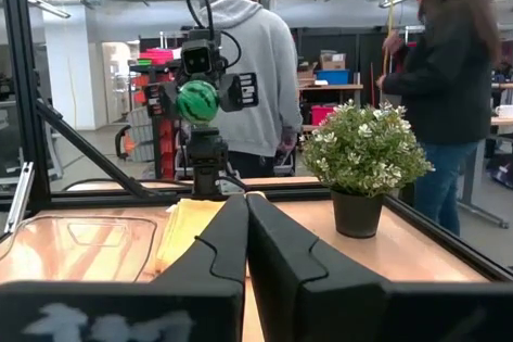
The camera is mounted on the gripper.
<question>Estimate how far from the lens the ball seen at (197, 98) is. (Unit: centimetres)</question>
<answer>48 cm</answer>
<question>The ball seen at (197, 98) — how wide is it in reality (centimetres)?</question>
<answer>6 cm</answer>
